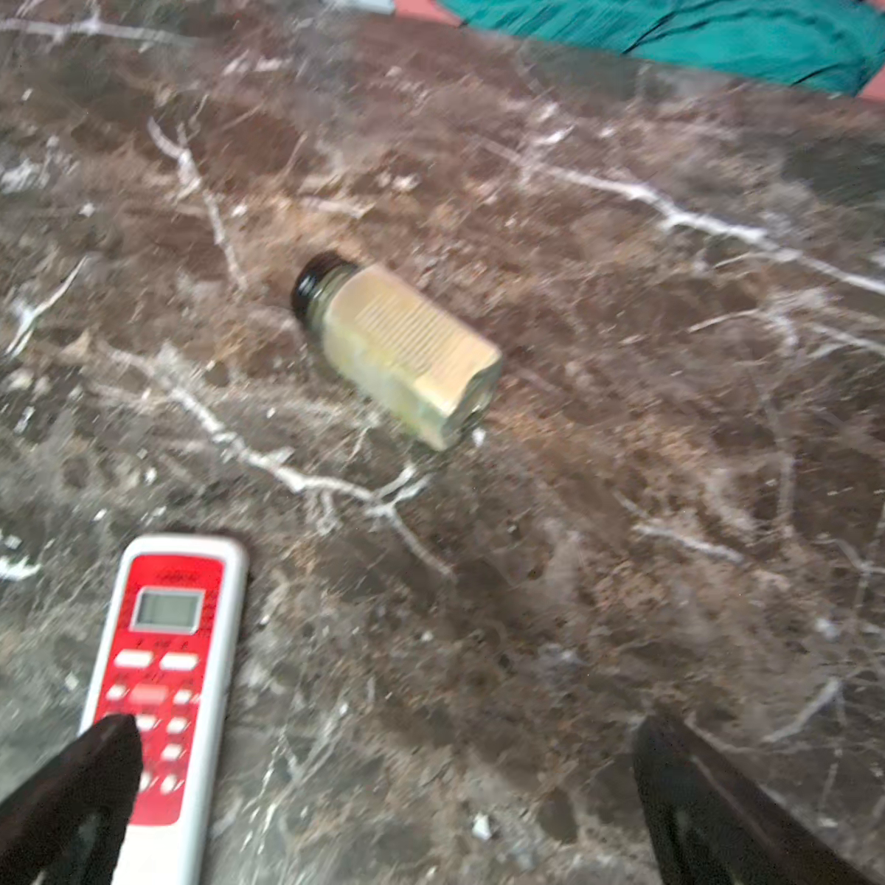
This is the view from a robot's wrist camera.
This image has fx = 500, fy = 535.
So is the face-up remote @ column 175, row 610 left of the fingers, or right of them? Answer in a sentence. To center on the face-up remote, the arm must translate left.
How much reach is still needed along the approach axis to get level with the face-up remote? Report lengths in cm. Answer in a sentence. The remaining forward travel before the fingers are even with the face-up remote is 10.1cm.
